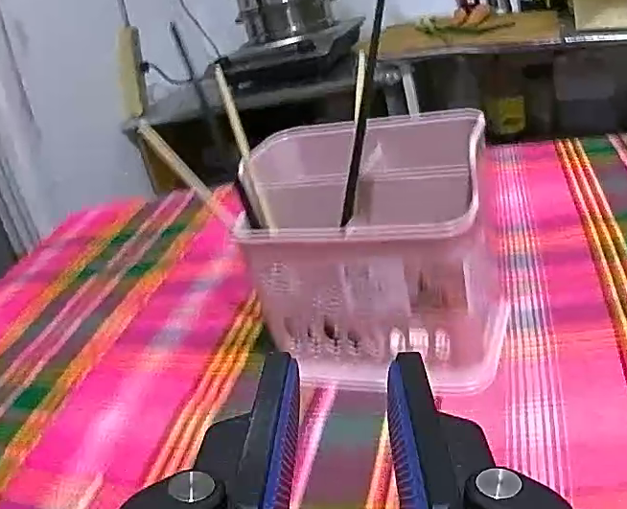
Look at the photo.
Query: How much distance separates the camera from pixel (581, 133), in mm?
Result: 1415mm
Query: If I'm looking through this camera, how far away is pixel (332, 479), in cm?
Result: 30.2cm
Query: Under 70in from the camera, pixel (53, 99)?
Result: Yes
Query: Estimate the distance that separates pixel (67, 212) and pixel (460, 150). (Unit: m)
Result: 1.189m
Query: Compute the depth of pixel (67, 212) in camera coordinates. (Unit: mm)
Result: 1329mm
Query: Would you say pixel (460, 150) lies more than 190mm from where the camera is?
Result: Yes
